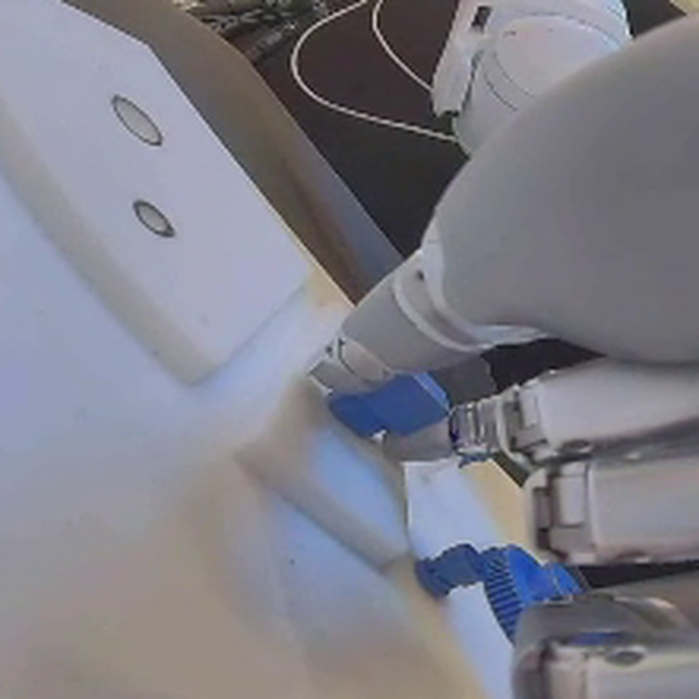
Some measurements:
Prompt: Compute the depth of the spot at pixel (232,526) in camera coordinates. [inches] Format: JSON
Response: {"estimate_in": 3.4}

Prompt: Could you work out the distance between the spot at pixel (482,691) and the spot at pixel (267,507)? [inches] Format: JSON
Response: {"estimate_in": 3.1}

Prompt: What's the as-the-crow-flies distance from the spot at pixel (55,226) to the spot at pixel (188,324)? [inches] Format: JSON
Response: {"estimate_in": 1.4}

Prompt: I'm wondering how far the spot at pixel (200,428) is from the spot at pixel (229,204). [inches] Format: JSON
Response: {"estimate_in": 4.4}

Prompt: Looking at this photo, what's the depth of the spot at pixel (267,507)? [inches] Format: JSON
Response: {"estimate_in": 3.9}

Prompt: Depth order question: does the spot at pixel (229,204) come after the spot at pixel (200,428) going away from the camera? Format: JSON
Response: {"estimate": true}

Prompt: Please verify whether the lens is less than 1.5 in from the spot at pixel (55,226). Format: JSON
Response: {"estimate": false}

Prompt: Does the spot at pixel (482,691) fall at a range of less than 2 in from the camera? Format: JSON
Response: {"estimate": false}

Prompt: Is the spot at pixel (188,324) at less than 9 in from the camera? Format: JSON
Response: {"estimate": true}

